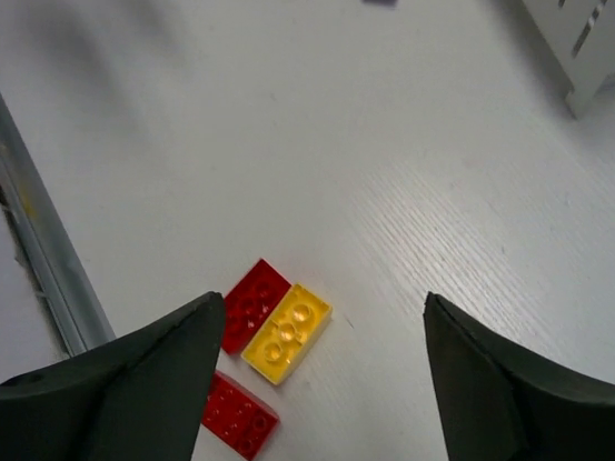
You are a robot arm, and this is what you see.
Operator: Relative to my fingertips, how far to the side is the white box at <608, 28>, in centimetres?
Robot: Right by 16.6 centimetres
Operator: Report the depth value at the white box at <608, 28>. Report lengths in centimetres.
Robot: 26.0 centimetres
